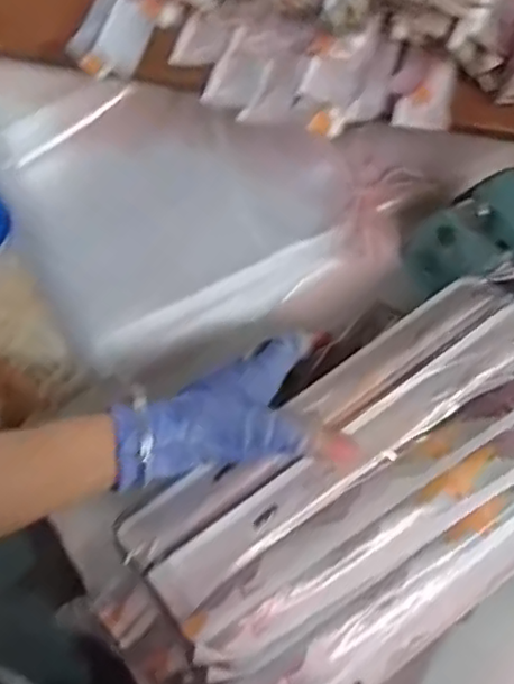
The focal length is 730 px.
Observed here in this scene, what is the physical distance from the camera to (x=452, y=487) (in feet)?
1.33

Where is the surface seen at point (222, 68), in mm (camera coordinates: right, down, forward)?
(-19, -161, 422)

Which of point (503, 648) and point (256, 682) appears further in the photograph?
point (503, 648)

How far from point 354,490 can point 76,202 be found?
328mm

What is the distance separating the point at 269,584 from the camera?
40.1 cm

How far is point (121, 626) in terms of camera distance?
45.8 centimetres

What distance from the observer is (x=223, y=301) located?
53.8 centimetres

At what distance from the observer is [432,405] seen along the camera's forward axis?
0.42 metres

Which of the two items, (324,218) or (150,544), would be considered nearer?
(150,544)

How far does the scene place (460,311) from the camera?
44.8 cm

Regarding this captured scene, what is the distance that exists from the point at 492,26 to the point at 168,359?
0.31 meters

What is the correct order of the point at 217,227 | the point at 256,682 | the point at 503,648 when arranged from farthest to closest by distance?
the point at 217,227
the point at 503,648
the point at 256,682

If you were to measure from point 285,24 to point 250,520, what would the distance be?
288 mm

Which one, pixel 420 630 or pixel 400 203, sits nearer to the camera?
pixel 420 630

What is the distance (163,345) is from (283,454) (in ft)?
0.51

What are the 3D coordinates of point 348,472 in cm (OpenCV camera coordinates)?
(5.3, 7.4, 41.4)

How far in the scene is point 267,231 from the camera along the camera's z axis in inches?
22.72

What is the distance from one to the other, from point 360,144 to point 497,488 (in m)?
0.28

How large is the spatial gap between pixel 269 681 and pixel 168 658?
0.09 m

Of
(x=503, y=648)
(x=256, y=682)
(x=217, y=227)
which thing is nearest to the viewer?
(x=256, y=682)

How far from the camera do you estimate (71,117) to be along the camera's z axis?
0.56 meters

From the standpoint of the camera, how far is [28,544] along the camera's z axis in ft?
1.73

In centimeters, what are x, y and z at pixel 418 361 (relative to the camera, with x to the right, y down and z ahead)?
(9.8, 1.2, 43.5)
